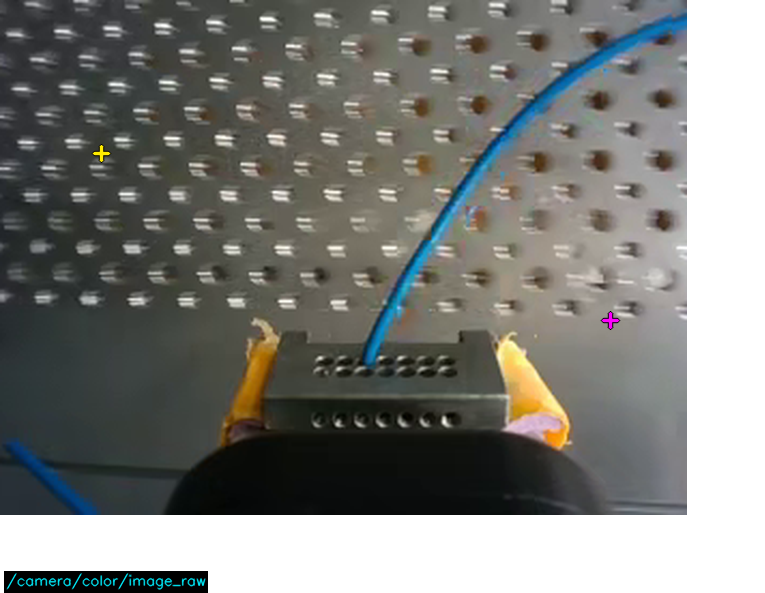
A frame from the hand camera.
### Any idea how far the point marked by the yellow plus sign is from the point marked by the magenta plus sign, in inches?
7.7

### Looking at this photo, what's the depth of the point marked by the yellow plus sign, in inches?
9.9

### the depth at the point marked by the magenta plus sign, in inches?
8.6

